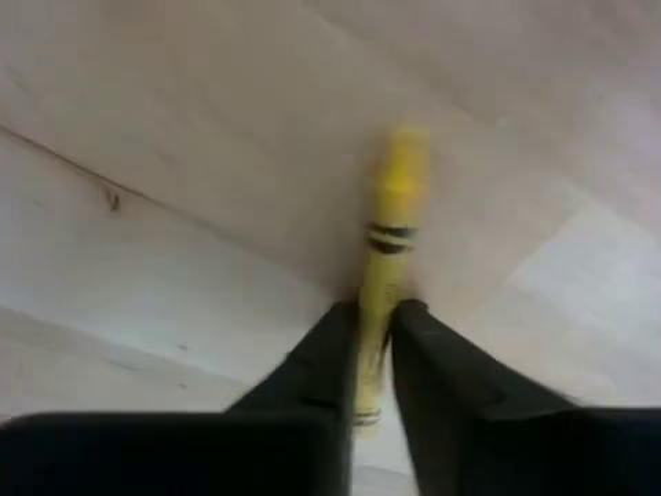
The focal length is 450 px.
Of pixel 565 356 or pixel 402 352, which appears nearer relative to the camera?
pixel 402 352

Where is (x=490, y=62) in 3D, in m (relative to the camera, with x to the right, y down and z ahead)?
(0.025, -0.029, 0.068)

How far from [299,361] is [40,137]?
5.5cm

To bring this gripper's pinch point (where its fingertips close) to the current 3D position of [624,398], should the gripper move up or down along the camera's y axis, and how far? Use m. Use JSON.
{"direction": "down", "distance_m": 0.025}

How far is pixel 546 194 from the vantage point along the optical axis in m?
0.08

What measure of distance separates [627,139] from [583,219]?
0.02m

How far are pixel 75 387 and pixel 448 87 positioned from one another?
107 mm

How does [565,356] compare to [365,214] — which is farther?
[565,356]

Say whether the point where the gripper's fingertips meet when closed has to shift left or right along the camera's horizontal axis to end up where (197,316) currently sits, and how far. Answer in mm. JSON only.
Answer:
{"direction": "left", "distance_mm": 41}

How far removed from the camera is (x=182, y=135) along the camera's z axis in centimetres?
7.4

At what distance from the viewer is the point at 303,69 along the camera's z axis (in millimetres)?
68

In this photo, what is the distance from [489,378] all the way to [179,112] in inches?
2.50

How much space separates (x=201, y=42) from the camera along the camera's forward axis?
0.07 metres

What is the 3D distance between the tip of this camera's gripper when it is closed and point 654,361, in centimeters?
7.3

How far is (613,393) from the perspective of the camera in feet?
0.41

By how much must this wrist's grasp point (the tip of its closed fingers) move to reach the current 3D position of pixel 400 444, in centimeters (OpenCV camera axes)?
(0.8, 4.1, 2.6)

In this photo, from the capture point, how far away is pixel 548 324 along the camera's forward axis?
10.4 cm

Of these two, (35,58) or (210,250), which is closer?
(35,58)

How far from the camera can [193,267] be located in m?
0.09

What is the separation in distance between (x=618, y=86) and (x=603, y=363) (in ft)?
0.24

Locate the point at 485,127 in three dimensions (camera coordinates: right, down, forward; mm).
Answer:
(26, -20, 75)

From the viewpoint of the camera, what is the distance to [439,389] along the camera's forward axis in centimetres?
6.9

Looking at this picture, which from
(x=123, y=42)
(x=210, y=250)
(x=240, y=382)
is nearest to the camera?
(x=123, y=42)

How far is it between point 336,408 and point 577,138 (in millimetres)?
61

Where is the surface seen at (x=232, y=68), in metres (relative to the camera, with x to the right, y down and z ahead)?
(-0.015, -0.027, 0.067)

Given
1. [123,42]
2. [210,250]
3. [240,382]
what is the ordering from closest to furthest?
[123,42] < [210,250] < [240,382]

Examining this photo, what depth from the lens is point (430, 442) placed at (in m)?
0.07
